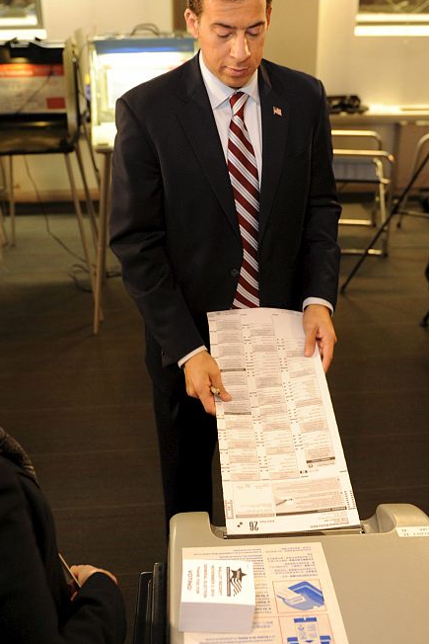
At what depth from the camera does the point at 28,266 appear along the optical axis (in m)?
4.45

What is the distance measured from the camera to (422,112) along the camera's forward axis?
5.30m

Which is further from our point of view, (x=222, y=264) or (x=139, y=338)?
(x=139, y=338)

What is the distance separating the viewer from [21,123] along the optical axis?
148 inches

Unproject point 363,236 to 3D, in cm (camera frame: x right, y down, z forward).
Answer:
(99, -57, 491)

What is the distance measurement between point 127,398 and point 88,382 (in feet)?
0.76

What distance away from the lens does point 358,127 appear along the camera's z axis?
531 cm

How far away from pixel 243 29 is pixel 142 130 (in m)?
0.28

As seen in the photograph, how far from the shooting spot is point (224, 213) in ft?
4.93

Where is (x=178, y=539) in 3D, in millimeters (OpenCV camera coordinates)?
(-52, 319, 1080)

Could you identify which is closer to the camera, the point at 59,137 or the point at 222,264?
the point at 222,264

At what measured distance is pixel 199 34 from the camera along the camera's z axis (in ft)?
4.73

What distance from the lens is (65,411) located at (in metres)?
2.94

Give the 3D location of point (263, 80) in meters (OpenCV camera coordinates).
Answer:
(0.10, -0.51, 1.54)

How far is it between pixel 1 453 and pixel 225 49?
0.92m

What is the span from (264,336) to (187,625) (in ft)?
1.92

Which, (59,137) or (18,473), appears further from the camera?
(59,137)

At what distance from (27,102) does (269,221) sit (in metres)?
2.62

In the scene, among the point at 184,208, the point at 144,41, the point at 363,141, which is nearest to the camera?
the point at 184,208

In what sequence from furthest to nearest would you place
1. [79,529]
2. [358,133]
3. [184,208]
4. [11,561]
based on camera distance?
[358,133] → [79,529] → [184,208] → [11,561]

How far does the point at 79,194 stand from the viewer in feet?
17.8

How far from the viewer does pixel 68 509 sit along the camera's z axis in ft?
7.82

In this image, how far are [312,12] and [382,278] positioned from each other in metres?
1.84
